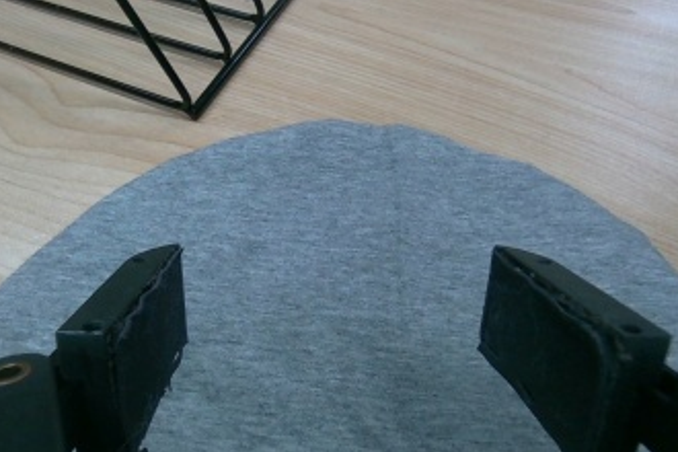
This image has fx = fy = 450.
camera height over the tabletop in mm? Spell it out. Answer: One hundred thirty-two millimetres.
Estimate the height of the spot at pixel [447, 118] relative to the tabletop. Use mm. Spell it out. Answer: Zero millimetres.
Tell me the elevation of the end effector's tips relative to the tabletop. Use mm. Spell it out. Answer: Thirty-one millimetres.
